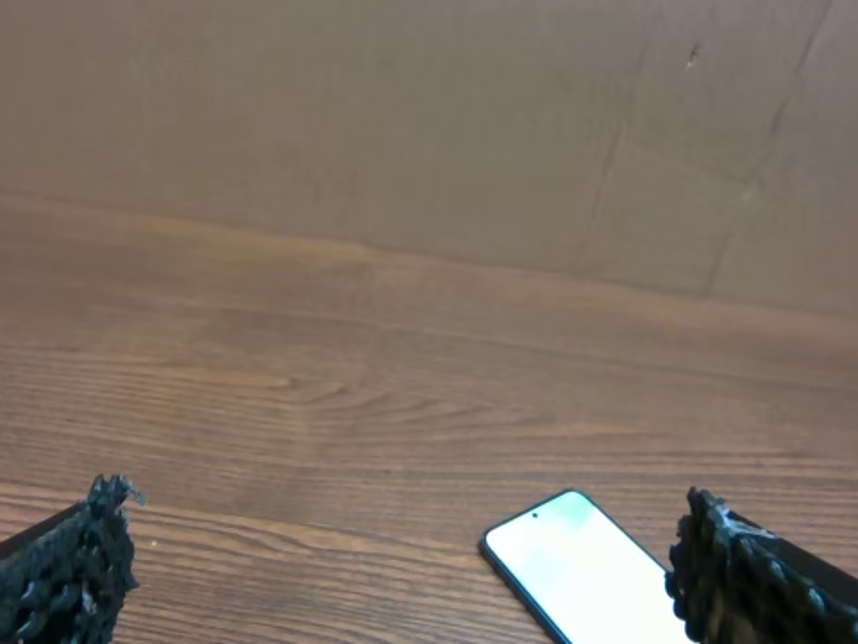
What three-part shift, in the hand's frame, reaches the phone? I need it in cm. 8.5 cm right, 16.6 cm down, 13.2 cm forward
